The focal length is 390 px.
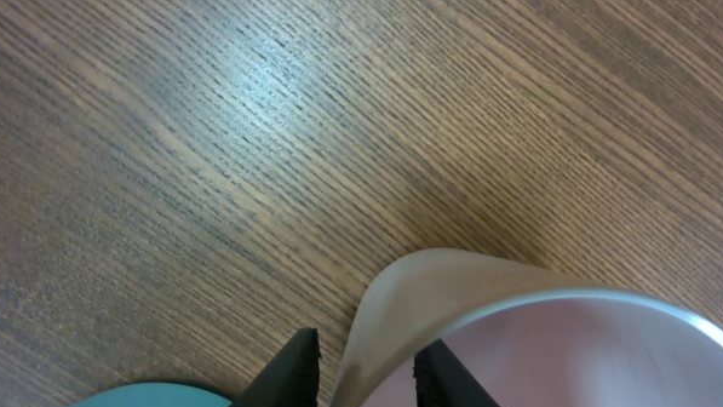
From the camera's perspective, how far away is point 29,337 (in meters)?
0.139

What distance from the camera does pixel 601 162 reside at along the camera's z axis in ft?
0.460

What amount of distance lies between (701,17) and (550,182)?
8.0 cm

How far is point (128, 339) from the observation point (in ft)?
0.460

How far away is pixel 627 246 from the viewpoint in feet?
0.468

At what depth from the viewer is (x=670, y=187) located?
142 millimetres

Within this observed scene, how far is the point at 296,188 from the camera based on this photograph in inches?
5.45

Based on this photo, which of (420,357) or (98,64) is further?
(98,64)

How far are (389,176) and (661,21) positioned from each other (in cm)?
11.3

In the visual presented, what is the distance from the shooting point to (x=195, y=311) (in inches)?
5.52

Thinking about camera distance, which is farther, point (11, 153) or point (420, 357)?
point (11, 153)

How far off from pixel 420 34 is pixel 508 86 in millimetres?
36

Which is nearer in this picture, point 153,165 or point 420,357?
point 420,357

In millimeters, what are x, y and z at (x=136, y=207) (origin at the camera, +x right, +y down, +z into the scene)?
(-78, 1, 137)

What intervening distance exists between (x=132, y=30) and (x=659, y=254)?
0.204m

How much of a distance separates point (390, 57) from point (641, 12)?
92 mm

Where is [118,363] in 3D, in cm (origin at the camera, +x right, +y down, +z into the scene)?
(-8.7, 5.7, 14.1)

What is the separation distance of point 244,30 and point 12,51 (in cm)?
7.7

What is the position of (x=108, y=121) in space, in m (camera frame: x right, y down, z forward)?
(-0.086, -0.028, 0.136)

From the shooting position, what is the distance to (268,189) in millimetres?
138

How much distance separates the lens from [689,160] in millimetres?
141
